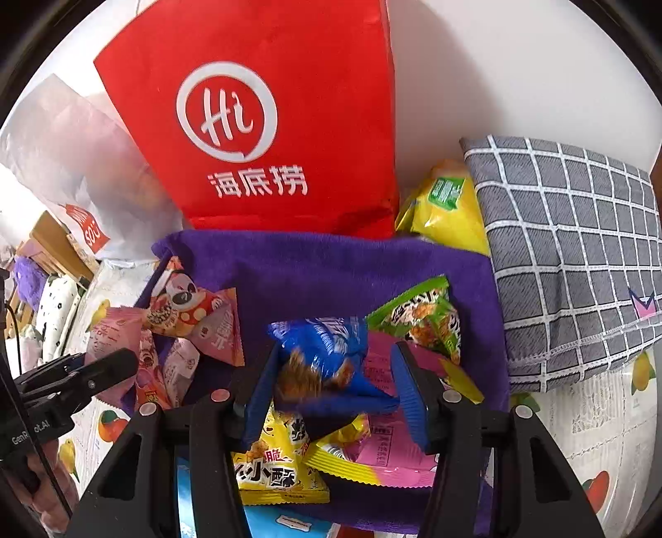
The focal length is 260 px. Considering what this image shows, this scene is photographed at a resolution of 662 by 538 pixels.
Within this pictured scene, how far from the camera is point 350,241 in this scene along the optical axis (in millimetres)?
210

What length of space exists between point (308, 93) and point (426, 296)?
15.4 centimetres

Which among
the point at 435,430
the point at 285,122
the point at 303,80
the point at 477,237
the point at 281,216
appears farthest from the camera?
the point at 281,216

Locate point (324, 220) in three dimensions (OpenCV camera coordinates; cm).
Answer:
(-1.0, -5.2, 21.3)

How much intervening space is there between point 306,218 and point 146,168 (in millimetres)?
209

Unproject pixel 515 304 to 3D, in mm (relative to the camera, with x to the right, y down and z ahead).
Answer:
(130, 17, 152)

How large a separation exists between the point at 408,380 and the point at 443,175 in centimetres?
20.5

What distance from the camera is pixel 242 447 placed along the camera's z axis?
0.062 m

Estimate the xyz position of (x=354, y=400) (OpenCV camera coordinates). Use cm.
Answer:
(0.8, 5.1, 10.2)

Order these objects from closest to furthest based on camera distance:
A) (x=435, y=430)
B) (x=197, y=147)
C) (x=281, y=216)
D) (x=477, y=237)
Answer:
(x=435, y=430) < (x=197, y=147) < (x=477, y=237) < (x=281, y=216)

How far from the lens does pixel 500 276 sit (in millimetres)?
163

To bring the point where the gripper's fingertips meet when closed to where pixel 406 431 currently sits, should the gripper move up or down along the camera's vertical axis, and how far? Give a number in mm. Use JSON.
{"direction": "down", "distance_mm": 32}

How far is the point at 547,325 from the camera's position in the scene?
13.8cm

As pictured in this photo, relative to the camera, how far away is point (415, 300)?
0.565 ft

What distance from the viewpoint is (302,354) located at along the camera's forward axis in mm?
108

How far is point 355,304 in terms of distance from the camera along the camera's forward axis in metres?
0.211

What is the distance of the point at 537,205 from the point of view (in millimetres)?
169

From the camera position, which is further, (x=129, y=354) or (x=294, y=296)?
(x=294, y=296)

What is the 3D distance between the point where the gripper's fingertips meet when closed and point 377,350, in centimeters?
2.4

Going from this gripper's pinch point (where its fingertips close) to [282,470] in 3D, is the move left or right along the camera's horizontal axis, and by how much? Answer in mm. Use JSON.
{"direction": "left", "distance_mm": 31}

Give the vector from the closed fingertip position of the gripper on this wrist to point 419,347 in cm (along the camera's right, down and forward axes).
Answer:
(4.5, 0.0, 0.5)

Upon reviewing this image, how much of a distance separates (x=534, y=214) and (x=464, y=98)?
0.137 meters

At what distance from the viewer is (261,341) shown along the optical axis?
0.681 ft

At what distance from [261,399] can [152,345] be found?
17.8 cm

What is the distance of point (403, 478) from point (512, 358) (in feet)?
0.358

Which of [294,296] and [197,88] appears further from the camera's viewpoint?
[294,296]

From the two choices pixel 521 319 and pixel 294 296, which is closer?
pixel 521 319
